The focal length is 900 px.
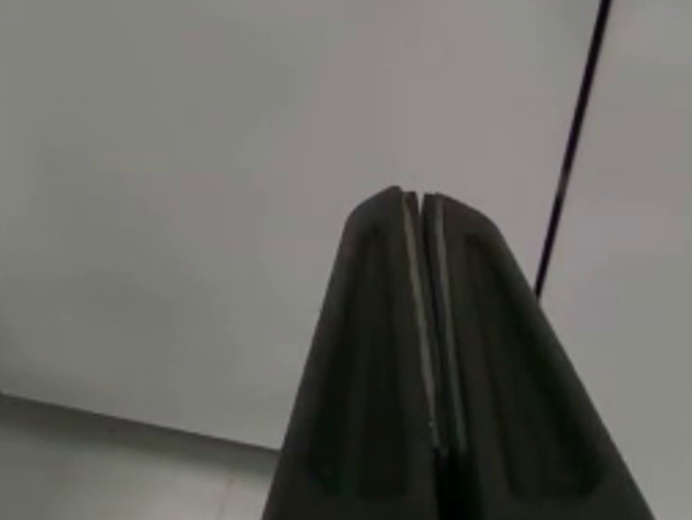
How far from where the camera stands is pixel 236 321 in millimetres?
594

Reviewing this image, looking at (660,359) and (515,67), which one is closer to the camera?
(515,67)

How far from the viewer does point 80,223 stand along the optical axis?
21.23 inches

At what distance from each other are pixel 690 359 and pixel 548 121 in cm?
21.1

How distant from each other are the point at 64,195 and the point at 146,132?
0.277ft

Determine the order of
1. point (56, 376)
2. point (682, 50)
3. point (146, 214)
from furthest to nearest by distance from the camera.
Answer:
point (56, 376) → point (146, 214) → point (682, 50)

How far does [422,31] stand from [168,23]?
0.12 meters

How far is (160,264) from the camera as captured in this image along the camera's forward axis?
0.56m

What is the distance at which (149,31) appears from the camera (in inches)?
16.45

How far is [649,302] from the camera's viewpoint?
512 millimetres

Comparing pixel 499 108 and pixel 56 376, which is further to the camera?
pixel 56 376

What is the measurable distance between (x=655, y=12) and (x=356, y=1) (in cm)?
12.4

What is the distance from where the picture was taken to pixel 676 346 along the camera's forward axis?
53.9 cm

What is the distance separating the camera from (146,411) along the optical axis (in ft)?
2.36

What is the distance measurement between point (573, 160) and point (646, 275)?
9.8 centimetres

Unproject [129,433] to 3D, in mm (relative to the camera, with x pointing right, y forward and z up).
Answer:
(-195, 819, -158)

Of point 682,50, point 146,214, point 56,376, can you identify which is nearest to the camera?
point 682,50

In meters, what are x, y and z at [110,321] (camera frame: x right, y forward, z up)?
(-0.161, 0.620, -0.043)

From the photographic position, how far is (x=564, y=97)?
0.41 metres

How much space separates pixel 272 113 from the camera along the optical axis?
1.460 ft

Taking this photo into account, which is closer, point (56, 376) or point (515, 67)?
point (515, 67)

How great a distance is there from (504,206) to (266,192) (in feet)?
0.42

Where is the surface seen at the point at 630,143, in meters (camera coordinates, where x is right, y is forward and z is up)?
(0.135, 0.424, 0.055)
